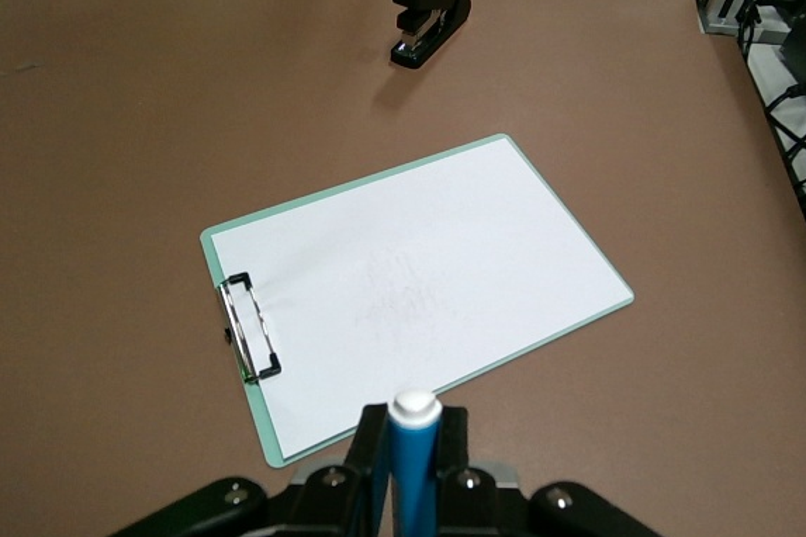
Vertical direction in the photo, the blue marker at x=414, y=413 to the clipboard at x=419, y=273: up.
Pushing the blue marker at x=414, y=413 to the clipboard at x=419, y=273 moves it, in depth from the camera, farther
